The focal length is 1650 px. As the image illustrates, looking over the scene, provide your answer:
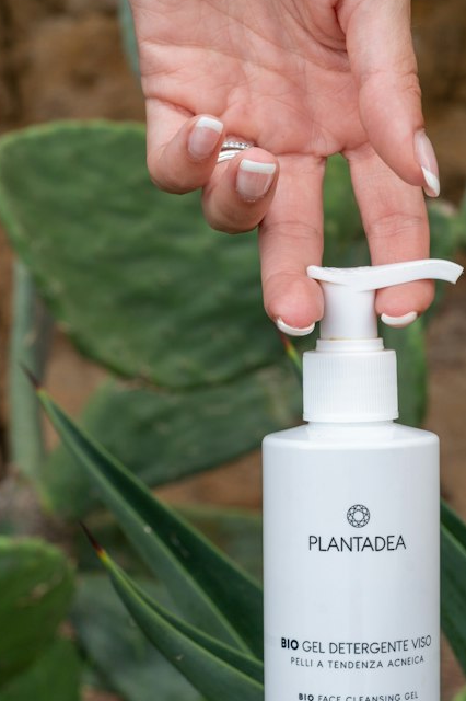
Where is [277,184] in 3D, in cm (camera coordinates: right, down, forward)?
(2, -8, 75)

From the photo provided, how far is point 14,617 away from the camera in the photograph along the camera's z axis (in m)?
1.31

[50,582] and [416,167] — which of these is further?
[50,582]

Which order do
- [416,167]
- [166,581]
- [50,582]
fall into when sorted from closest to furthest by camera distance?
[416,167], [166,581], [50,582]

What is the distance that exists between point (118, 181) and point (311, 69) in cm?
72

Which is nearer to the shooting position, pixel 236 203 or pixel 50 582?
pixel 236 203

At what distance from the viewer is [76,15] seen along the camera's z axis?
8.34ft

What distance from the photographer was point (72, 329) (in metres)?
1.52

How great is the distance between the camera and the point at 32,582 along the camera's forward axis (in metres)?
1.31

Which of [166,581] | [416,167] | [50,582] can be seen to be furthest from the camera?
[50,582]

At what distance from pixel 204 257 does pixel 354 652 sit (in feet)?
3.17

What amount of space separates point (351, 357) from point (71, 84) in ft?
6.59

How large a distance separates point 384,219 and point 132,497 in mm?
193

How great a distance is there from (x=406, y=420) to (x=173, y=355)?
0.23m

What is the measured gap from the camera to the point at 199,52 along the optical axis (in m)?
0.82

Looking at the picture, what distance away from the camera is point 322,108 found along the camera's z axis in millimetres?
812

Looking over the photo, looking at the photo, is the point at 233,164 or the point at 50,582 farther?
the point at 50,582

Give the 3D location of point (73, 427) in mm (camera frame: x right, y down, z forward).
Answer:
(-75, 37, 792)

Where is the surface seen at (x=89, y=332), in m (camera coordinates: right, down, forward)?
(-0.13, -0.02, 1.52)

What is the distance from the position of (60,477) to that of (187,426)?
140mm

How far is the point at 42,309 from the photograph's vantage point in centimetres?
190

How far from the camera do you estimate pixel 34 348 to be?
1892mm

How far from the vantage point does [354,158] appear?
0.79 metres
